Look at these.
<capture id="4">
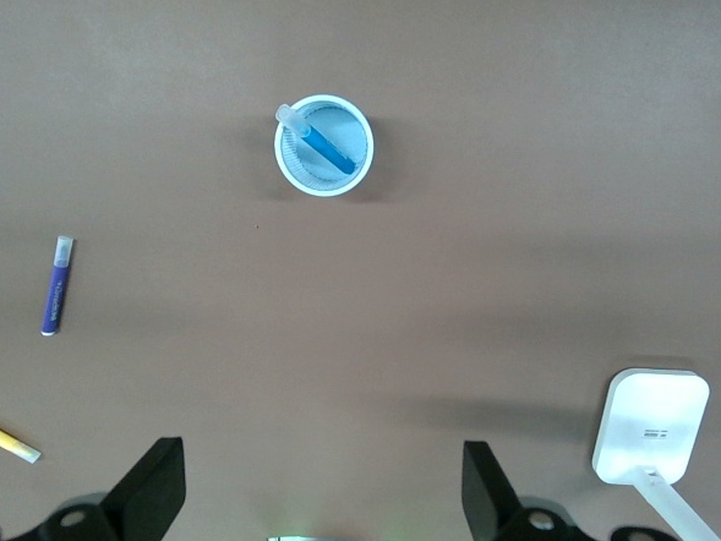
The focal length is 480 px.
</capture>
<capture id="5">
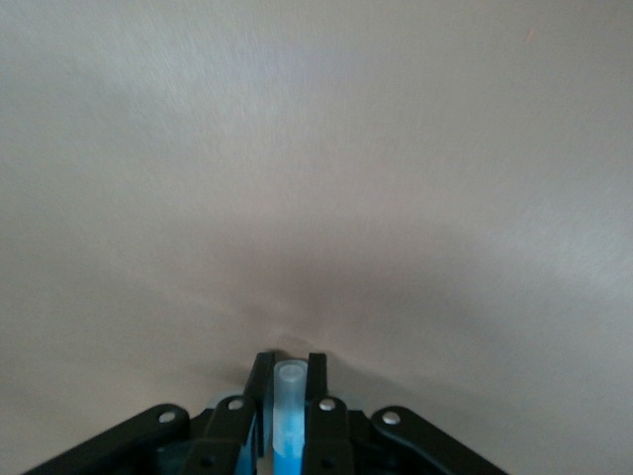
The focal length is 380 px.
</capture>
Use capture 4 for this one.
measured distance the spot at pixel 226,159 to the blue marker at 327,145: 0.135 m
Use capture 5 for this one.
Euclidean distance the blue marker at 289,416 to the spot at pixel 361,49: 0.146 m
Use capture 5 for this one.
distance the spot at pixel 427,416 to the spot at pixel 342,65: 0.153 m
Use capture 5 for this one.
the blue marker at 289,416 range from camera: 0.148 m
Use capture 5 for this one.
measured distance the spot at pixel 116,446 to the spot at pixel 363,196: 0.116 m
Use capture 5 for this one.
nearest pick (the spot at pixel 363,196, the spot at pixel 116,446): The spot at pixel 116,446
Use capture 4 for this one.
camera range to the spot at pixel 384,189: 0.540 m
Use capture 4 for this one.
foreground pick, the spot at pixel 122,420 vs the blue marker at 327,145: The blue marker at 327,145
